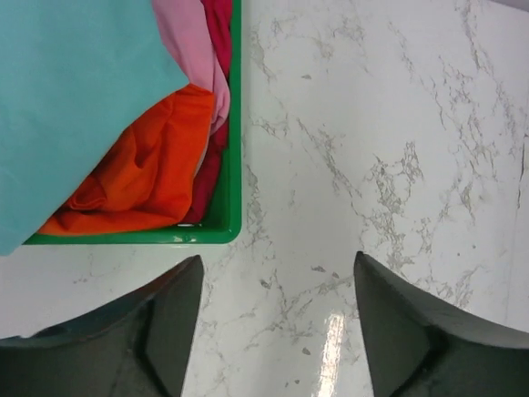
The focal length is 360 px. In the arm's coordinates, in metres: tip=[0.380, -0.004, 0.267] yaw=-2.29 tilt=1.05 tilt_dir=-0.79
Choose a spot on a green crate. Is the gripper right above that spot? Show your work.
Green crate: at (121, 239)
Going straight down, the gripper lands at: (250, 274)
Offset right in the image ~ -0.119 m
Offset up in the image ~ 0.030 m
Image right, in the arm's axes = (cos(yaw), sin(yaw)) = (cos(-2.29), sin(-2.29)) = (-0.659, -0.752)
Image up, in the arm's axes = (-sin(yaw), cos(yaw)) = (0.752, -0.659)
Move = offset right * image right + offset up * image up = -0.119 * (-0.659, -0.752) + 0.030 * (0.752, -0.659) = (0.101, 0.070) m
New position = tip + move = (0.380, -0.004) + (0.101, 0.070) = (0.481, 0.066) m
Distance to move = sqrt(0.101**2 + 0.070**2) = 0.123 m
Lined up (within 0.02 m)? 0.123 >= 0.02, so no
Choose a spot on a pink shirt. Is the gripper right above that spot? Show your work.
Pink shirt: at (189, 45)
Going straight down, the gripper lands at: (250, 274)
Offset right in the image ~ -0.063 m
Offset up in the image ~ 0.208 m
Image right, in the arm's axes = (cos(yaw), sin(yaw)) = (cos(-2.29), sin(-2.29)) = (-0.659, -0.752)
Image up, in the arm's axes = (-sin(yaw), cos(yaw)) = (0.752, -0.659)
Move = offset right * image right + offset up * image up = -0.063 * (-0.659, -0.752) + 0.208 * (0.752, -0.659) = (0.198, -0.090) m
New position = tip + move = (0.380, -0.004) + (0.198, -0.090) = (0.578, -0.094) m
Distance to move = sqrt(0.198**2 + (-0.090)**2) = 0.217 m
Lined up (within 0.02 m)? 0.217 >= 0.02, so no
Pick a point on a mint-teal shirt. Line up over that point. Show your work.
Mint-teal shirt: at (57, 109)
Going straight down, the gripper lands at: (250, 274)
Offset right in the image ~ -0.150 m
Offset up in the image ~ 0.118 m
Image right, in the arm's axes = (cos(yaw), sin(yaw)) = (cos(-2.29), sin(-2.29)) = (-0.659, -0.752)
Image up, in the arm's axes = (-sin(yaw), cos(yaw)) = (0.752, -0.659)
Move = offset right * image right + offset up * image up = -0.150 * (-0.659, -0.752) + 0.118 * (0.752, -0.659) = (0.188, 0.035) m
New position = tip + move = (0.380, -0.004) + (0.188, 0.035) = (0.568, 0.031) m
Distance to move = sqrt(0.188**2 + 0.035**2) = 0.191 m
Lined up already (within 0.02 m)? 0.191 >= 0.02, so no
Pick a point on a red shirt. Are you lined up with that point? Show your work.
Red shirt: at (219, 27)
Going straight down, the gripper lands at: (250, 274)
Offset right in the image ~ -0.037 m
Offset up in the image ~ 0.239 m
Image right, in the arm's axes = (cos(yaw), sin(yaw)) = (cos(-2.29), sin(-2.29)) = (-0.659, -0.752)
Image up, in the arm's axes = (-sin(yaw), cos(yaw)) = (0.752, -0.659)
Move = offset right * image right + offset up * image up = -0.037 * (-0.659, -0.752) + 0.239 * (0.752, -0.659) = (0.204, -0.130) m
New position = tip + move = (0.380, -0.004) + (0.204, -0.130) = (0.584, -0.134) m
Distance to move = sqrt(0.204**2 + (-0.130)**2) = 0.242 m
Lined up (within 0.02 m)? 0.242 >= 0.02, so no
